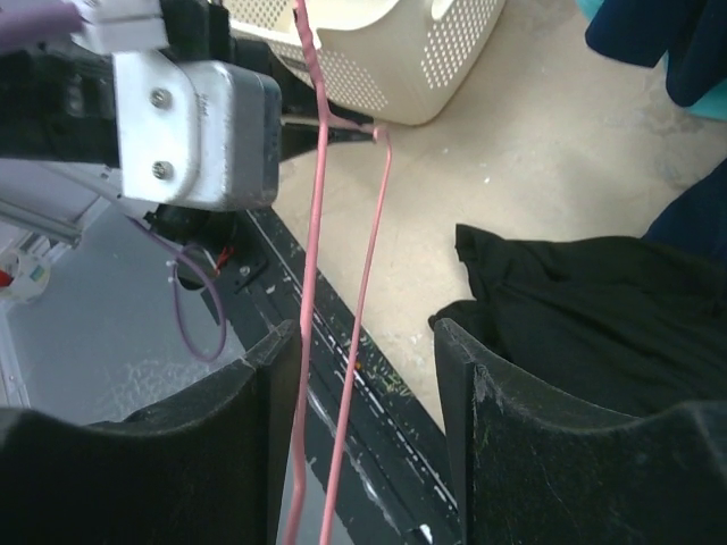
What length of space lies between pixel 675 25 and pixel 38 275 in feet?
3.262

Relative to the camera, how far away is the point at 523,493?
63 mm

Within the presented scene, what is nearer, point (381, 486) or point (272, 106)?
point (272, 106)

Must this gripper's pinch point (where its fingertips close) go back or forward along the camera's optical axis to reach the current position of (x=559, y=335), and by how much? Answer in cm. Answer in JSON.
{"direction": "forward", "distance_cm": 23.4}

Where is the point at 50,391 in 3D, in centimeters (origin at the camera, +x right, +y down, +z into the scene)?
(-54.3, 19.1, 74.6)

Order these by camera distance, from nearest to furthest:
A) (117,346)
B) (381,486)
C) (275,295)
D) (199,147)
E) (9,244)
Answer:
(199,147), (381,486), (275,295), (117,346), (9,244)

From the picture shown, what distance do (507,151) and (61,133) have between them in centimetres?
46.9

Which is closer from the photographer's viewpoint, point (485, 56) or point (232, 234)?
point (485, 56)

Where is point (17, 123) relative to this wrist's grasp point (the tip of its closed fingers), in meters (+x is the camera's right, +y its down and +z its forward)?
(-0.142, -0.079, 0.028)

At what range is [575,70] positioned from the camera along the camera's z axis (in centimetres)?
53.1

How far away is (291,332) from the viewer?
0.420 ft

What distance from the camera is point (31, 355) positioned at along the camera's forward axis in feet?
2.599

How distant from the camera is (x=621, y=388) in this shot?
368mm

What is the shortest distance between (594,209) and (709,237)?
110mm

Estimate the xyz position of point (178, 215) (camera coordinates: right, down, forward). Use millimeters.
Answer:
(-237, -78, 548)

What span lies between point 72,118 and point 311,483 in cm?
45.7

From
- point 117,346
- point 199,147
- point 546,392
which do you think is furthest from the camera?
point 117,346

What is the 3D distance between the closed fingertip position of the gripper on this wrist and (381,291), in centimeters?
40.6

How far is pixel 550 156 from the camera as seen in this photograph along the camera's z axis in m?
0.514

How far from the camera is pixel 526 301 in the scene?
40.1 cm

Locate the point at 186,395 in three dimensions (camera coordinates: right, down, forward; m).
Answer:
(-0.035, 0.022, 0.085)

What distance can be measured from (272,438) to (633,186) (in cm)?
49.4

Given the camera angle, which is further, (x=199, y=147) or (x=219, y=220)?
(x=219, y=220)

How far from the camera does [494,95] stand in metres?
0.565

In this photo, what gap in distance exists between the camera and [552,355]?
382 millimetres

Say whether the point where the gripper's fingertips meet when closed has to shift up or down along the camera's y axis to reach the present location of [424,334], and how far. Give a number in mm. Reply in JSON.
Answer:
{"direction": "down", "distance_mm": 49}

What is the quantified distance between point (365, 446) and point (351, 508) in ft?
0.217
